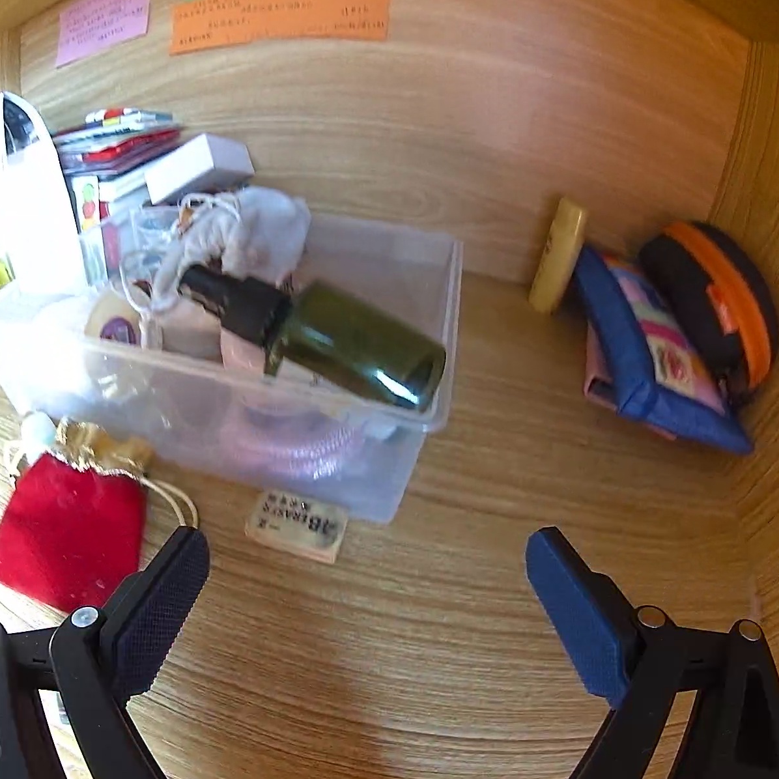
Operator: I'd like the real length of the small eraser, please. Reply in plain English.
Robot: Measured along its longest side, the small eraser is about 4.1 cm.
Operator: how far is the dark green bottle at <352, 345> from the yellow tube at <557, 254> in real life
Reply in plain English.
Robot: The straight-line distance between the yellow tube and the dark green bottle is 24.4 cm.
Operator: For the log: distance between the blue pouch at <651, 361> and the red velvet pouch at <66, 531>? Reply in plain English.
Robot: The distance of the blue pouch at <651, 361> from the red velvet pouch at <66, 531> is about 30.8 cm.
